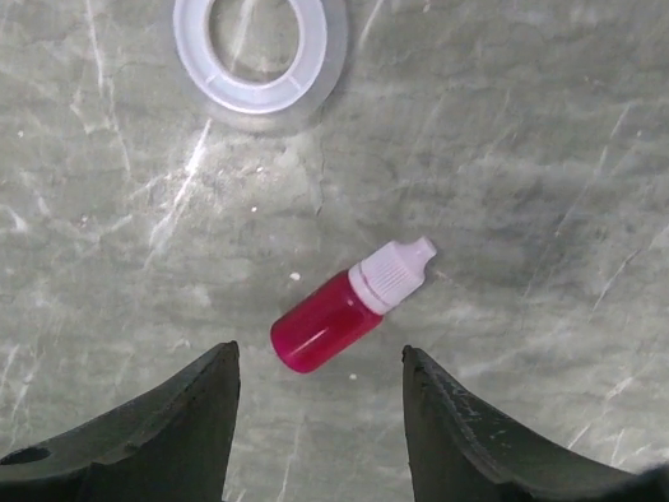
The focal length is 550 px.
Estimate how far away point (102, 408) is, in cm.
22.1
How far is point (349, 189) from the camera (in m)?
0.17
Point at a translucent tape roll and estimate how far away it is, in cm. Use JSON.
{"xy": [270, 106], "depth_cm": 15.4}
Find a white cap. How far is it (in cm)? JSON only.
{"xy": [386, 275], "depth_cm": 16.3}
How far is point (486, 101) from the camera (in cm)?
15.1
